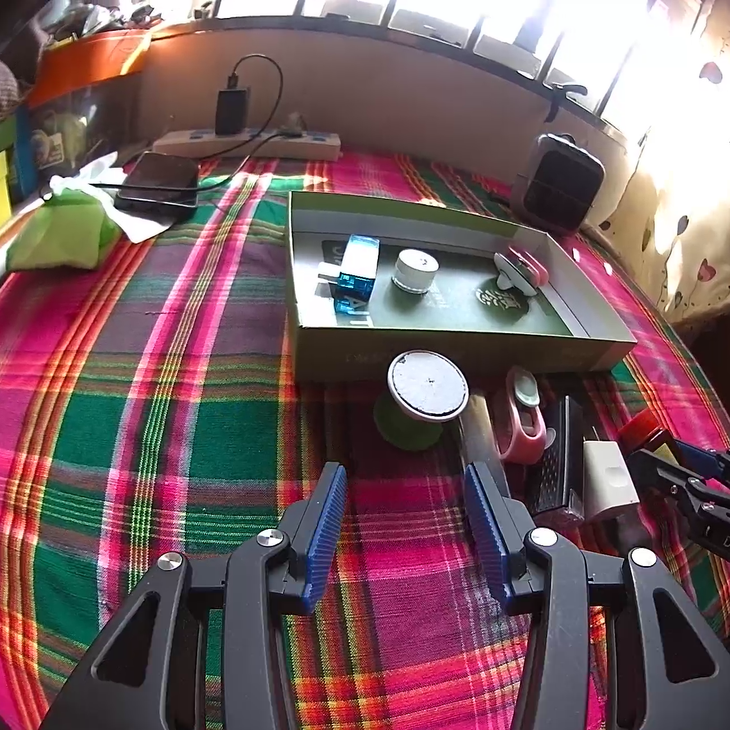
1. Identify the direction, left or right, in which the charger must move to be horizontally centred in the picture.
Right.
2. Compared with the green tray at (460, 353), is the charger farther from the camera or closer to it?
Farther.
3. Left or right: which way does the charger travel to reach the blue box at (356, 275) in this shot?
Right.
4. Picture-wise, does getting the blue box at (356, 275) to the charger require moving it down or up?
Up.
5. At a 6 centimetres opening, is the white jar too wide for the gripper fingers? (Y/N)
N.
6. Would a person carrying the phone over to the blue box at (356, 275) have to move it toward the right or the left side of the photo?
Right.
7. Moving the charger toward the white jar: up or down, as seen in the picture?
Down.
